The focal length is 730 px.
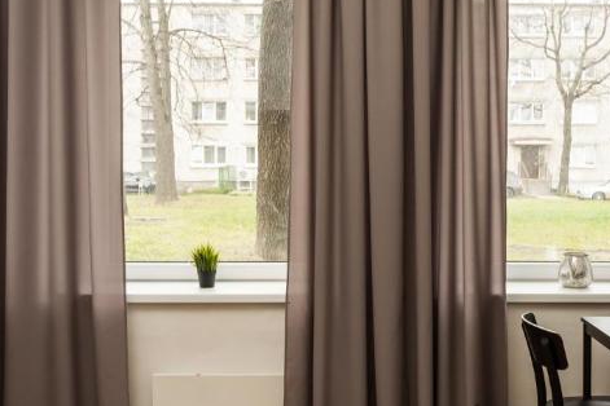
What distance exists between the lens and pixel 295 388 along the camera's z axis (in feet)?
9.45

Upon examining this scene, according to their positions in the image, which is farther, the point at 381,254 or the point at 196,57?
the point at 196,57

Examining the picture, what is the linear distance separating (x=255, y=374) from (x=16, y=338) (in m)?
0.93

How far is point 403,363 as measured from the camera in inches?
113

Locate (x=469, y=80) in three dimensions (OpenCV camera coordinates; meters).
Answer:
(0.64, -0.47, 2.79)

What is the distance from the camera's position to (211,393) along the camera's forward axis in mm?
2987

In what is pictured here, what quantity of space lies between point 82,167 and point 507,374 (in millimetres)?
1852

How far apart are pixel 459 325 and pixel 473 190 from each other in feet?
1.72

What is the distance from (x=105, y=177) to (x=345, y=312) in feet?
3.49

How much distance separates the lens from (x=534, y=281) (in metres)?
3.24

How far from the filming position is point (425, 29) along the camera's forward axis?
109 inches

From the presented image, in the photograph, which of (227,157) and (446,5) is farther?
(227,157)

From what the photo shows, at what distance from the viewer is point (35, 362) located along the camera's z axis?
292cm

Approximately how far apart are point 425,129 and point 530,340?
0.87 metres

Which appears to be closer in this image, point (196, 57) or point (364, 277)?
point (364, 277)

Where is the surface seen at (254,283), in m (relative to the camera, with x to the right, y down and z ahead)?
(-0.22, 0.36, 3.29)

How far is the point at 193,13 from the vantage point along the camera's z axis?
3.32 metres

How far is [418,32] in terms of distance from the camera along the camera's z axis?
277 centimetres

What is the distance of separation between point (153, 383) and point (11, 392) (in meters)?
0.53

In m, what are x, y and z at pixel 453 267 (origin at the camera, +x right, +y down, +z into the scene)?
(0.58, 0.25, 2.83)

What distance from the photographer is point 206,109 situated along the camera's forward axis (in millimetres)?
3351
